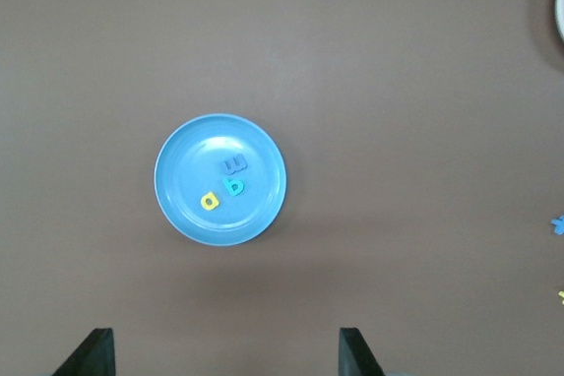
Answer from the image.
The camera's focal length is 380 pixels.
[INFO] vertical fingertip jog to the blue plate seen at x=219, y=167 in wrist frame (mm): up 62
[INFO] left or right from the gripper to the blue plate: left
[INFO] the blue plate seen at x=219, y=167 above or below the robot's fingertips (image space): above
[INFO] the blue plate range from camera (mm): 583
